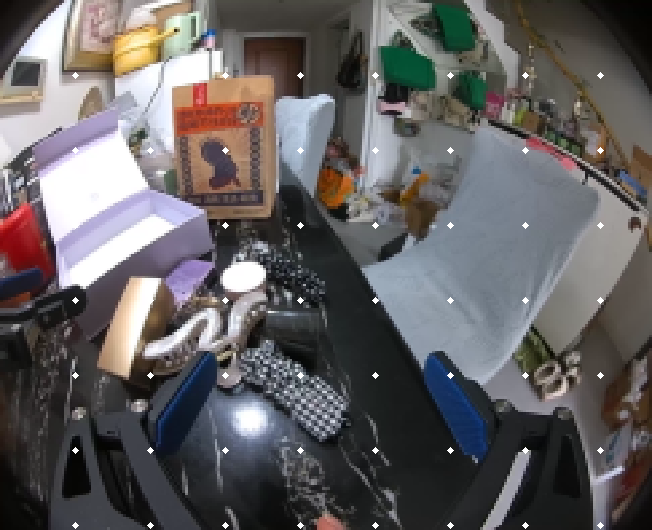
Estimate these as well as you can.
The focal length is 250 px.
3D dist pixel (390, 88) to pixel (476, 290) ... 1705 mm
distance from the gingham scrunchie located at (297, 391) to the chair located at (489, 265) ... 625 mm
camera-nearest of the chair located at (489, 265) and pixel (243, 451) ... pixel (243, 451)
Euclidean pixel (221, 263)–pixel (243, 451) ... 230 mm
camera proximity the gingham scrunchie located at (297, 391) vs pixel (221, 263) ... the gingham scrunchie located at (297, 391)
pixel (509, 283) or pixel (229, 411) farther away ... pixel (509, 283)
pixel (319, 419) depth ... 149 mm
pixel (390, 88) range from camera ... 1448 mm
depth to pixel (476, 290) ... 586 mm
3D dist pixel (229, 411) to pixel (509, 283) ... 660 mm
